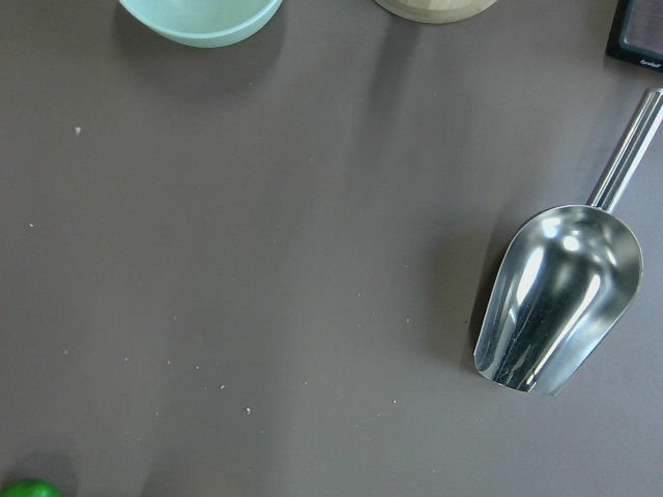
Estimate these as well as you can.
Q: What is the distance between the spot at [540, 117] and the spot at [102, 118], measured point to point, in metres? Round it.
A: 0.35 m
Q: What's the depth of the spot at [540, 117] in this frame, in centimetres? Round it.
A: 38 cm
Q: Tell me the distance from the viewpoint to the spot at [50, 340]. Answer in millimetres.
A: 368 mm
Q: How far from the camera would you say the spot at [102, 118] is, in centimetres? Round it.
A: 38 cm
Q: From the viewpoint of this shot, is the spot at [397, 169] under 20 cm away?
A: no
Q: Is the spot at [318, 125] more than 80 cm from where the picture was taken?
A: no
